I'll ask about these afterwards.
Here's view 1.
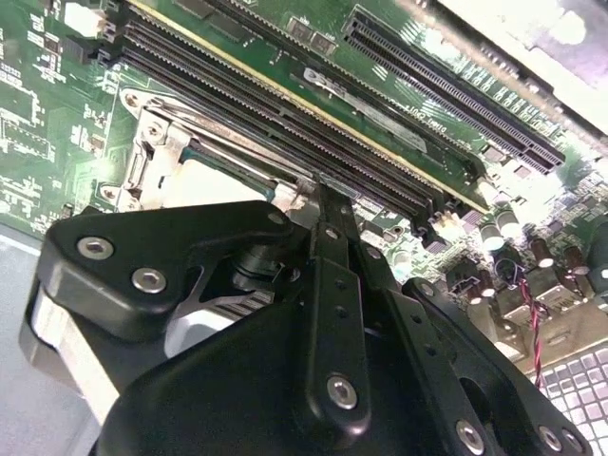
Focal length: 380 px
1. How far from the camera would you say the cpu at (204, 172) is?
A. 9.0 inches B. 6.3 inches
B
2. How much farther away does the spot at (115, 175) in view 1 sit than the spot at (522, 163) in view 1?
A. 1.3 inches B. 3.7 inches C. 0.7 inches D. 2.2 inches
A
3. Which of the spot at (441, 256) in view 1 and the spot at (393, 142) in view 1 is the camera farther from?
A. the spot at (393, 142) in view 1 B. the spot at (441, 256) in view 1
B
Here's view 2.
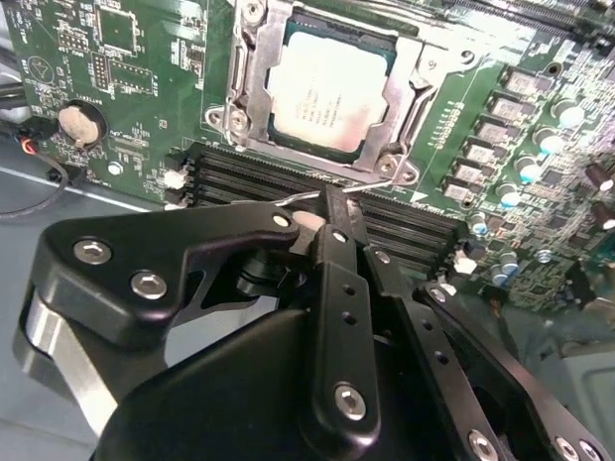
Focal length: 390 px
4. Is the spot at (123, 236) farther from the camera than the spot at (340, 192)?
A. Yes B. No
B
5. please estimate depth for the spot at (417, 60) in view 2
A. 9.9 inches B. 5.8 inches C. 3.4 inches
B
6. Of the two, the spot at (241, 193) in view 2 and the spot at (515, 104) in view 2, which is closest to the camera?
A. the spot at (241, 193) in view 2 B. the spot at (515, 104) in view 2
B
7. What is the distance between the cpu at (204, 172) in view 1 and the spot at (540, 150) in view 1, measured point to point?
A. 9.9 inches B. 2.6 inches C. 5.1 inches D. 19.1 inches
C
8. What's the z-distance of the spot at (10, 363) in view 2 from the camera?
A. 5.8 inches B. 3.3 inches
A
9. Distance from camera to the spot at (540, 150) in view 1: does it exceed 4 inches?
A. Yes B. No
A
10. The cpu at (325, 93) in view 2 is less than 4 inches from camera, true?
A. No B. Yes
A
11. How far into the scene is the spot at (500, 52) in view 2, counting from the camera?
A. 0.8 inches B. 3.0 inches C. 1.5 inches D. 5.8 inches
D
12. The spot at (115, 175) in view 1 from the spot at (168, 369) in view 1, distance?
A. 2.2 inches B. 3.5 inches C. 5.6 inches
C
